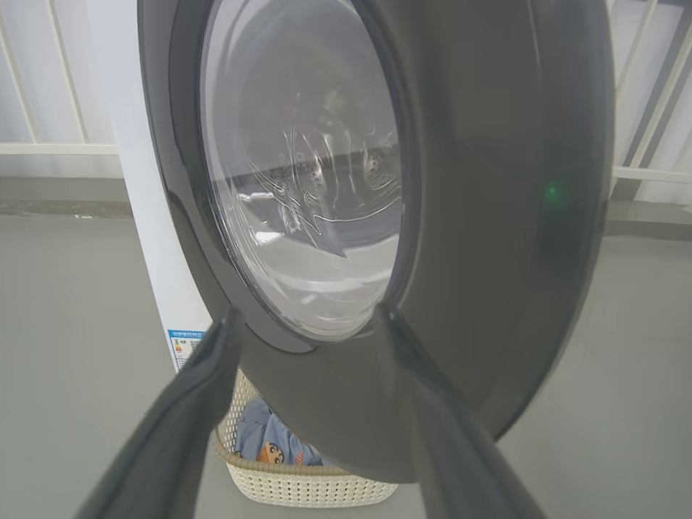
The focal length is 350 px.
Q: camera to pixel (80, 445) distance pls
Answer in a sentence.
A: I'd estimate 0.542 metres.
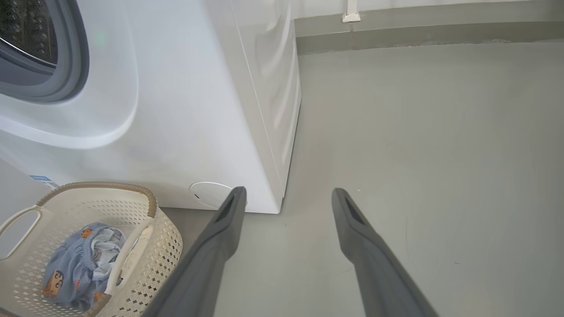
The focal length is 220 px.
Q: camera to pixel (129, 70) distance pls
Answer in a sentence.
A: I'd estimate 0.230 metres.
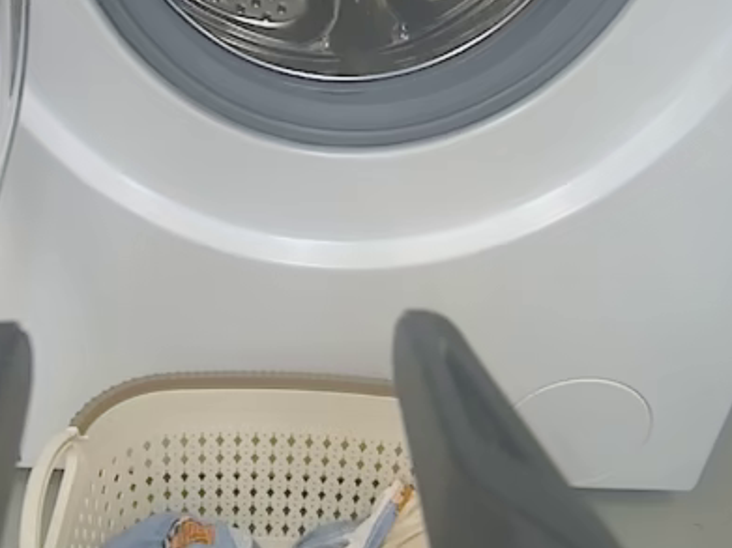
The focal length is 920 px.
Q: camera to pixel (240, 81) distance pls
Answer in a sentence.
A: I'd estimate 0.541 metres.
